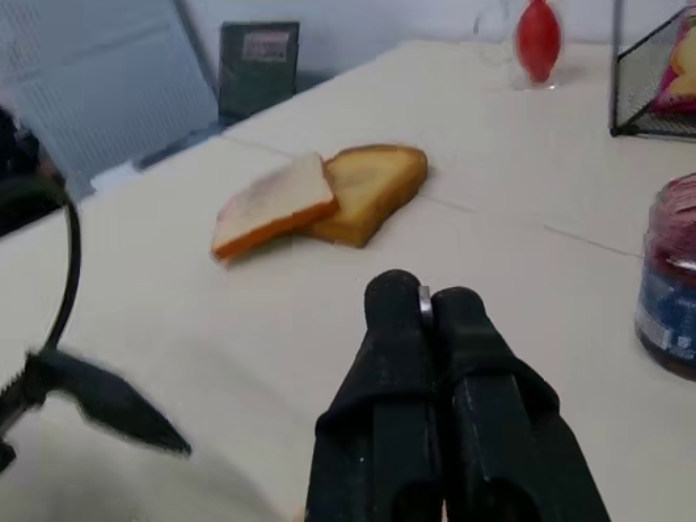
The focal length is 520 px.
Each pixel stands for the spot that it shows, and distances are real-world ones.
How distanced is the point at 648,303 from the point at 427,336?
0.194 meters

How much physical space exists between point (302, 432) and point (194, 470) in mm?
57

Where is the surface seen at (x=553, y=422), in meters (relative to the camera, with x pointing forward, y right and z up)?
(0.067, 0.027, -0.022)

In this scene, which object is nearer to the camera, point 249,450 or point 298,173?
point 249,450

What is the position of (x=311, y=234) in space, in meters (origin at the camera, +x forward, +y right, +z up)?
(0.419, -0.029, 0.021)

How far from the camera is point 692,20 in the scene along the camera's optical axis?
376 mm

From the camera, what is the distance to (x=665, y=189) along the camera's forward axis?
8.82 inches

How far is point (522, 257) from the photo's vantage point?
13.23 inches

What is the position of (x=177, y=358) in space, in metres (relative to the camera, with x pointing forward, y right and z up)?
(0.340, -0.111, -0.064)

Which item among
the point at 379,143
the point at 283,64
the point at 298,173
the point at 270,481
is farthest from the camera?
the point at 283,64

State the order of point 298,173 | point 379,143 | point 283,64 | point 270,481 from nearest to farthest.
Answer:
point 270,481 < point 298,173 < point 379,143 < point 283,64

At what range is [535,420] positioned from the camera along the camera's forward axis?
67 mm

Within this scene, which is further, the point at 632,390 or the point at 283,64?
the point at 283,64

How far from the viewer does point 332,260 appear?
1.281 ft

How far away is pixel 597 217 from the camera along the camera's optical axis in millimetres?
352

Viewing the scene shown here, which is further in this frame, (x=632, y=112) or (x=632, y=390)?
(x=632, y=112)

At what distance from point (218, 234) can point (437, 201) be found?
0.182m

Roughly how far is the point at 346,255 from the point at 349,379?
32.0cm

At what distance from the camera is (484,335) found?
79mm

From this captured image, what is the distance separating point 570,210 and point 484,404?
34.0 centimetres

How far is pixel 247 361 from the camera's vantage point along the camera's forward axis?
32.0 centimetres

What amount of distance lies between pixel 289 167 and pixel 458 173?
0.156 metres

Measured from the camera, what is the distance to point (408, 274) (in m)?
0.098
